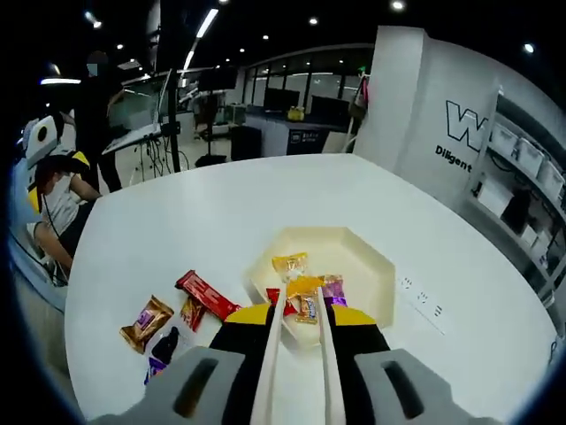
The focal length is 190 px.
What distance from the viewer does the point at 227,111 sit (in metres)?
3.936

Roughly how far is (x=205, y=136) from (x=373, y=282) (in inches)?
176.62

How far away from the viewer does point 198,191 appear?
0.437m

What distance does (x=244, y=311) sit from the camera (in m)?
0.087

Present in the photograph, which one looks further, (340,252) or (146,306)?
(340,252)

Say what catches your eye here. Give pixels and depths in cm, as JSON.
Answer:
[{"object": "tray", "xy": [368, 266], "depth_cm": 29.7}, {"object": "yellow-wrapped snack", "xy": [304, 288], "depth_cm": 23.8}]

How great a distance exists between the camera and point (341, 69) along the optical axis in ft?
8.878

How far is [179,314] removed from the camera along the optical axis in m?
0.179

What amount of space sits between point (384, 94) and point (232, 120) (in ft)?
12.165

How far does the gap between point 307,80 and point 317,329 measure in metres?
4.718

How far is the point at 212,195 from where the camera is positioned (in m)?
0.430

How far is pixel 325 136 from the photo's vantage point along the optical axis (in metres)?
2.195

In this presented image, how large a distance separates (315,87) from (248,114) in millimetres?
1960

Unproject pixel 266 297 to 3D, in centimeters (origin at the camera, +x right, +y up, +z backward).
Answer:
(-3.1, -8.9, -20.5)

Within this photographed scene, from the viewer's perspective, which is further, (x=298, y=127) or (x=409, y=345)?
(x=298, y=127)

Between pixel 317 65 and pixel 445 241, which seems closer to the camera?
pixel 445 241

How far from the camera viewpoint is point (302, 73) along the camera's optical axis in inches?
135.48

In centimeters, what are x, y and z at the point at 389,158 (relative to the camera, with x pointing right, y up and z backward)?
(122.8, 81.0, -206.3)
